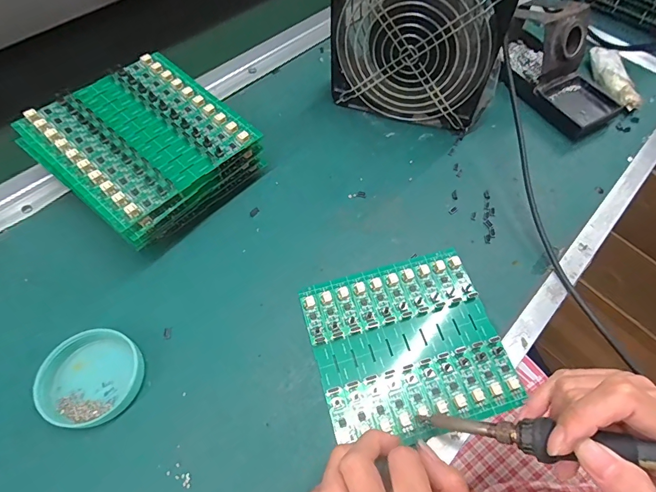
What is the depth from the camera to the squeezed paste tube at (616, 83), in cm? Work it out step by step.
Edges: (596, 46), (629, 111)
True size across the view ≈ 8.6 cm
Size in the image = √((629 - 596)² + (111 - 46)²) = 73 px
Focal length ≈ 380 px
Distance = focal length · true size / size in the image = 380 · 8.6 / 73 = 44.8 cm
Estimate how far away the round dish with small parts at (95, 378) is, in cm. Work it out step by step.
Edges: (35, 378), (143, 378)
True size across the view ≈ 7.6 cm
Size in the image = 143 - 35 = 108 px
Distance = focal length · true size / size in the image = 380 · 7.6 / 108 = 26.7 cm
